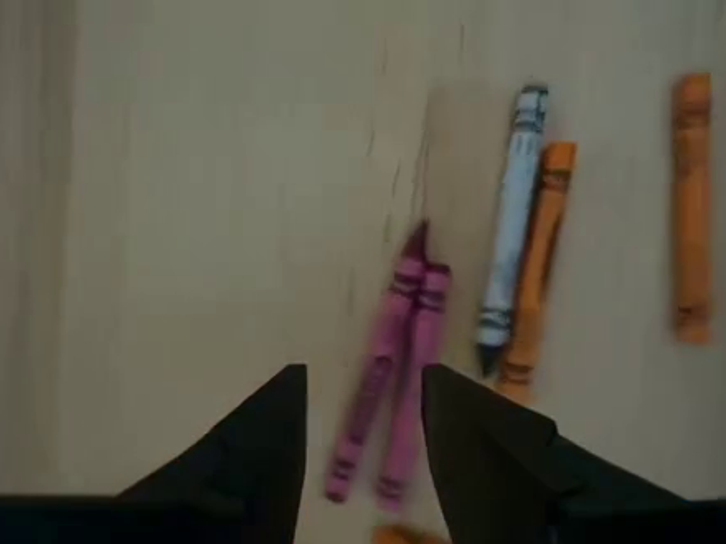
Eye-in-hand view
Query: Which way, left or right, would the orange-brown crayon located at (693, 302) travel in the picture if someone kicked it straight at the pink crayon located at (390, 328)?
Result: Left
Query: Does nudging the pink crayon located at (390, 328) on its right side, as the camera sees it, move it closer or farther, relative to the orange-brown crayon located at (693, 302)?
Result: Farther
